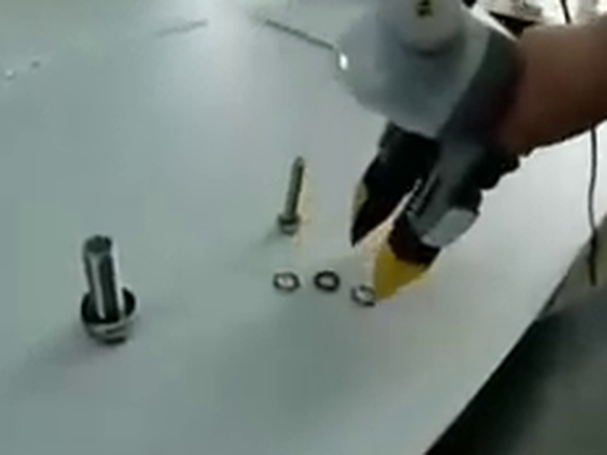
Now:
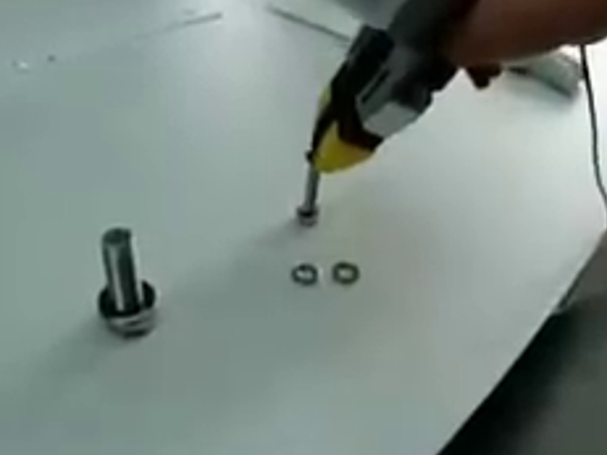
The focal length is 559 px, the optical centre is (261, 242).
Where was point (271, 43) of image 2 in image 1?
[256, 51]
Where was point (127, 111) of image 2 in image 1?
[111, 119]
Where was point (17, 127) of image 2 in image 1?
[2, 134]
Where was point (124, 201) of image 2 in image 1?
[106, 209]
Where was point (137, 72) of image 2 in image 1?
[122, 80]
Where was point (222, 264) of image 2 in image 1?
[204, 272]
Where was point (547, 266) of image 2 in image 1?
[530, 274]
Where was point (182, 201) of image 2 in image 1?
[165, 209]
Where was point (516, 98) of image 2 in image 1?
hidden
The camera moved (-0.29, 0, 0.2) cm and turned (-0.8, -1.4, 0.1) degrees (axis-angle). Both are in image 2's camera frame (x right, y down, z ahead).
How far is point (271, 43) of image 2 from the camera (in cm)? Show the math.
Same point in image 1: (256, 51)
Lens distortion: too large to triangulate
Estimated depth ~ 67.8 cm
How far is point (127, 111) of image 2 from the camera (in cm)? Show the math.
Same point in image 1: (111, 119)
Lens distortion: too large to triangulate
Estimated depth ~ 52.8 cm
